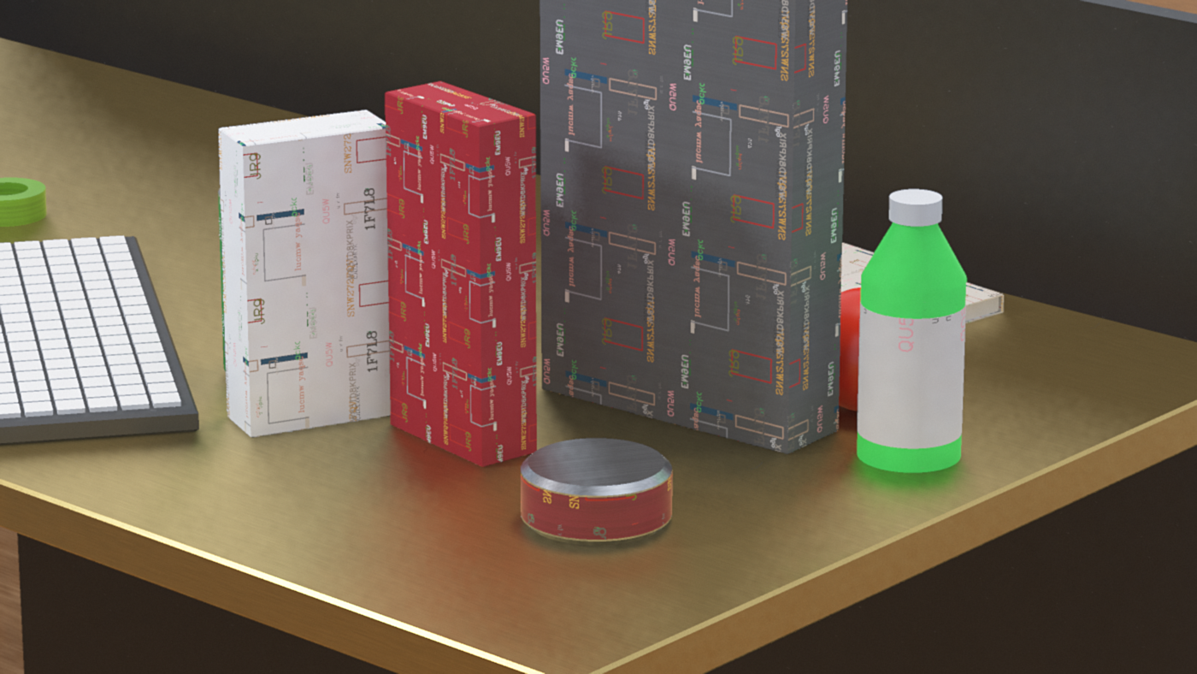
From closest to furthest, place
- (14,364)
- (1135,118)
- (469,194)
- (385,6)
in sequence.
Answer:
1. (469,194)
2. (14,364)
3. (1135,118)
4. (385,6)

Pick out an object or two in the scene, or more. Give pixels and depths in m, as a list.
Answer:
- bottle [911,343]: 2.333 m
- can [596,491]: 2.237 m

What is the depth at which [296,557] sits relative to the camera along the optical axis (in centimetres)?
223.3

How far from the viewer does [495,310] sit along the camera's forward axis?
2.341 metres

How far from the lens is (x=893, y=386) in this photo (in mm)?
2344

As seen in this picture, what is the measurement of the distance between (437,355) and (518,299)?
0.065 metres

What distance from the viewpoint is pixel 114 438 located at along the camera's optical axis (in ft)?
7.914

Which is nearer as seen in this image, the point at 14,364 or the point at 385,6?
the point at 14,364

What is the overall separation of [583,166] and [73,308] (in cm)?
37.3

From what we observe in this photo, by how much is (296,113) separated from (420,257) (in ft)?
2.840

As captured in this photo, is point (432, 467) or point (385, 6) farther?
point (385, 6)

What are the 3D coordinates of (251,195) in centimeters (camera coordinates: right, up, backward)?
(-20.2, 8.2, -236.6)

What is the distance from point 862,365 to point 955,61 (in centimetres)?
46.1

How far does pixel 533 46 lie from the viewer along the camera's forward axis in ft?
9.928

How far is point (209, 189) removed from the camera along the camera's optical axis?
290.0 cm

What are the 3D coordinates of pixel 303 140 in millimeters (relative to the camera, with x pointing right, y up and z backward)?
(-172, 114, -2370)

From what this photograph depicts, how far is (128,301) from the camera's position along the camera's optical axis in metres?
2.604

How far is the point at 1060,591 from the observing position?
2815mm
